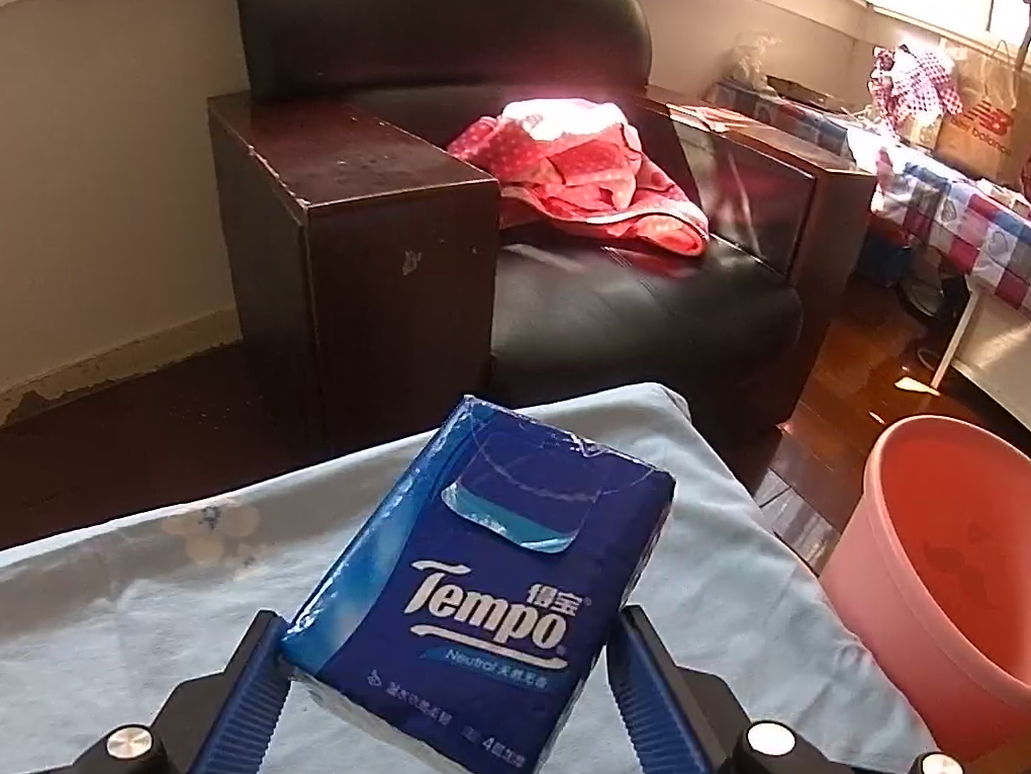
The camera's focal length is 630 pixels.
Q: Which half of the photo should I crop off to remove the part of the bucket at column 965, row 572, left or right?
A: Right.
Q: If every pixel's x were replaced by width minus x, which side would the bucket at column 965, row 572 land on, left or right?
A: Left.
